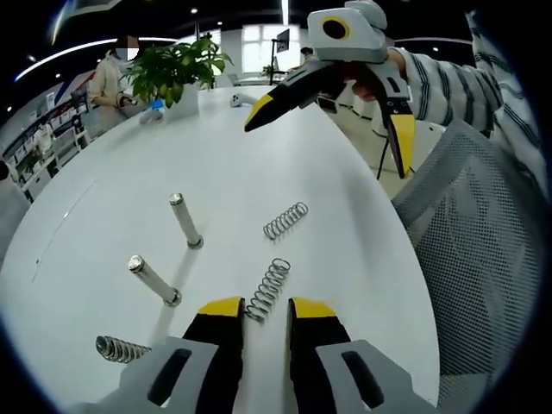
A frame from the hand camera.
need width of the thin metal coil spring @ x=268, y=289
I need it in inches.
~0.7 in

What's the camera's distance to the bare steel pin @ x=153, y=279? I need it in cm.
~9.6 cm

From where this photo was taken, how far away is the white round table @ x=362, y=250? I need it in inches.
~6.4 in

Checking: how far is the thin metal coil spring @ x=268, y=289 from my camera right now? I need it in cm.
~13.6 cm

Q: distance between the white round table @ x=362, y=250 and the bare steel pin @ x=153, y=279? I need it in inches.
~7.1 in

